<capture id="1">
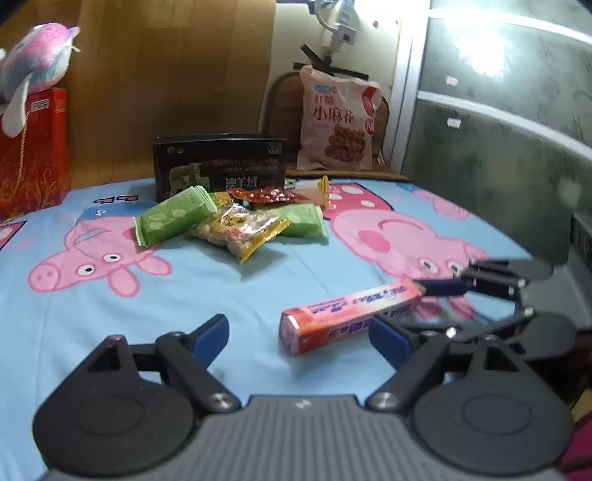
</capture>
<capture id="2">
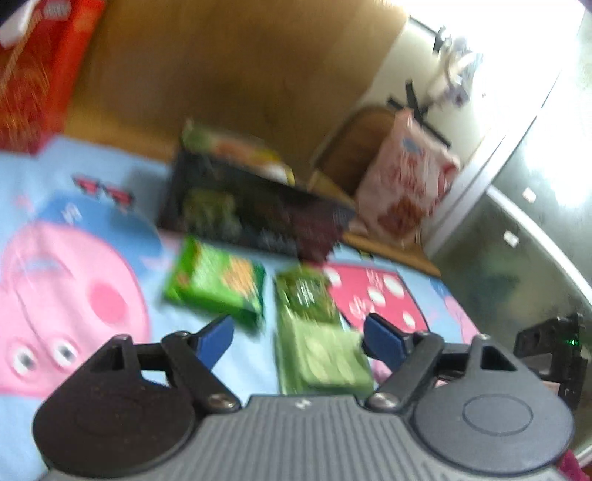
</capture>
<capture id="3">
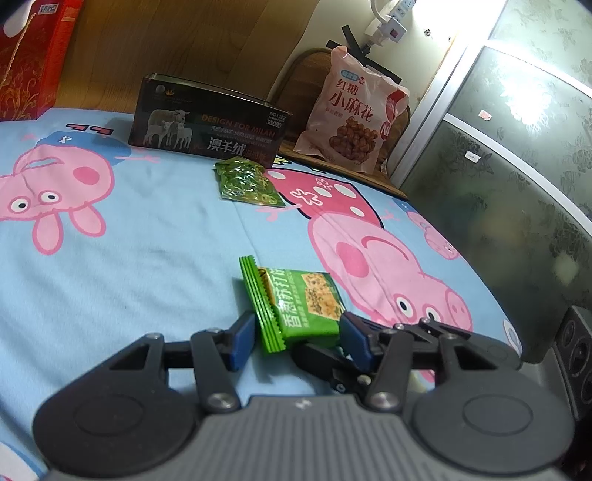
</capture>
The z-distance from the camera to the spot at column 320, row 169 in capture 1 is 582 mm.
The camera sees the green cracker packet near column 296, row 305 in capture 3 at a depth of 155 mm.
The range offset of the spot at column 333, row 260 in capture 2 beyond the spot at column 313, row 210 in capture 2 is 86 mm.
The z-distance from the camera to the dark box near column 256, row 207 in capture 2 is 251 mm.
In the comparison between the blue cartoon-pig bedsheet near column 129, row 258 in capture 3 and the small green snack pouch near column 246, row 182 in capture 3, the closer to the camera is the blue cartoon-pig bedsheet.
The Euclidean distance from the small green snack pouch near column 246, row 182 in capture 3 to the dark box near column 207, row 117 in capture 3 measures 101 mm.
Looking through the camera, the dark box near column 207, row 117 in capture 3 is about 289 mm away.
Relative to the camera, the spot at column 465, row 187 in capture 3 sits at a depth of 569 mm.
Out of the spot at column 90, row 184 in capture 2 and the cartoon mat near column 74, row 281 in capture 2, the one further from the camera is the spot at column 90, row 184 in capture 2.
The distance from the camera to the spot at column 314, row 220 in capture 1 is 298 mm.
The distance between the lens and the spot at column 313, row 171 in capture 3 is 449 mm.
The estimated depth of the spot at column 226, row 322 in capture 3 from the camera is 155 mm.
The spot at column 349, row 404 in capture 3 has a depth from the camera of 60 mm.
